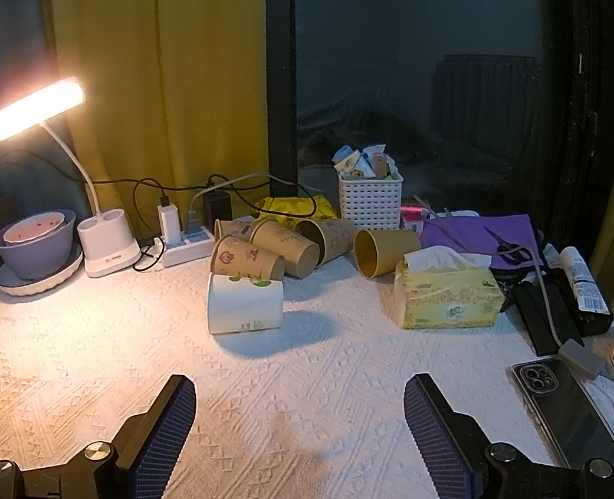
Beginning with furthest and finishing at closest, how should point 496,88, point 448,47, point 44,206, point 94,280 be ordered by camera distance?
1. point 496,88
2. point 448,47
3. point 44,206
4. point 94,280

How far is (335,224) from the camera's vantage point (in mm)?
539

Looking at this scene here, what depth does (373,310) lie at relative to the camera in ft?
1.435

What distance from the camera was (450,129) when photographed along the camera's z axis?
77.8cm

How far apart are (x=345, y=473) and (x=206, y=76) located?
21.55 inches

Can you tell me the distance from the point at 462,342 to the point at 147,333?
1.215 feet

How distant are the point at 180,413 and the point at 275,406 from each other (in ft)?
0.749

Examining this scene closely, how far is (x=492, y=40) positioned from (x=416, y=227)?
0.592m

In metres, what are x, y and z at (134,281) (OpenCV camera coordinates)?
(-0.265, 0.045, 0.510)

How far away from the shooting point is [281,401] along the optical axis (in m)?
0.314

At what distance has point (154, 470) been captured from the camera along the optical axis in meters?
0.074

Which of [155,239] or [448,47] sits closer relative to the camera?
[155,239]

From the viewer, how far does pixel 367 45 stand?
630 mm

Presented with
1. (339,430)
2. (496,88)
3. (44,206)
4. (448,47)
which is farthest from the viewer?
(496,88)

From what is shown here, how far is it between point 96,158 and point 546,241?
74.8 centimetres

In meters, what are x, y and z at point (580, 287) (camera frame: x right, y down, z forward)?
(0.351, 0.039, 0.366)

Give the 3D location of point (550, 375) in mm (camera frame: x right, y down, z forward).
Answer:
(252, 122, 294)

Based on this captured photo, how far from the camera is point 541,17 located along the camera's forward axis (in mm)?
727

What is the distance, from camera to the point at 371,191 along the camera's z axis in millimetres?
557

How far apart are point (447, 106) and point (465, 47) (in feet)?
0.532

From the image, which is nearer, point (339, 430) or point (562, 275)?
point (339, 430)

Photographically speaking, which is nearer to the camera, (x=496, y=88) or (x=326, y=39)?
(x=326, y=39)

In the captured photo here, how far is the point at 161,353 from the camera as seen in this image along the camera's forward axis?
1.213ft
